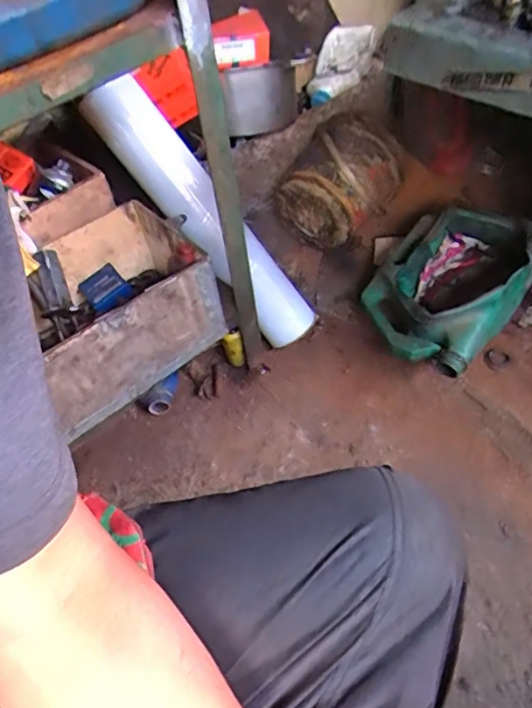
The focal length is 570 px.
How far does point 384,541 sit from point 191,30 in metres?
0.531

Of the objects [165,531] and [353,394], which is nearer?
[165,531]

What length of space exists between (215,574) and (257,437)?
60.1 centimetres

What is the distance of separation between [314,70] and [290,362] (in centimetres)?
74.1

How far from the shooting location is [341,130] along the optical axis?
1.086 meters

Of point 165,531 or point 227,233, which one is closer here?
point 165,531

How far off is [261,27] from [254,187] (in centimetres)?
29.6

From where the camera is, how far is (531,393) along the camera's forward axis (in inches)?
35.14

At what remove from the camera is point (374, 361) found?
1010mm

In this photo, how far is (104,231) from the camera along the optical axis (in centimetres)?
85.4

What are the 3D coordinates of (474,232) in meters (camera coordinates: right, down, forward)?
(0.377, -0.219, 1.021)

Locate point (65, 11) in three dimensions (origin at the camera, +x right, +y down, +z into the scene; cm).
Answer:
(-18.9, -32.2, 53.1)

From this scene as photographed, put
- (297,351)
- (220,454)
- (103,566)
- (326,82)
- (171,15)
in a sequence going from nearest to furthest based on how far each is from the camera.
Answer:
(103,566) < (171,15) < (220,454) < (297,351) < (326,82)

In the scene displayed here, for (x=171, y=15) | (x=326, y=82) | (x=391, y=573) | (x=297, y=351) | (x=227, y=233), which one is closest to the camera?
(x=391, y=573)

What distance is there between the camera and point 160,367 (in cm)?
81.3

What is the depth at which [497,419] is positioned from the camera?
2.912 ft

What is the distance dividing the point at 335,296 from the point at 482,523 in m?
0.454

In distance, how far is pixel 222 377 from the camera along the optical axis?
1015mm

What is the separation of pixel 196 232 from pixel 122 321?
0.269 metres

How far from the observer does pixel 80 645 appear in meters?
0.274

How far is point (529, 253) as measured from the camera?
869 mm

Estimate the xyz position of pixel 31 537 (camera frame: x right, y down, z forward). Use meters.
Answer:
(-0.108, 0.085, 0.262)
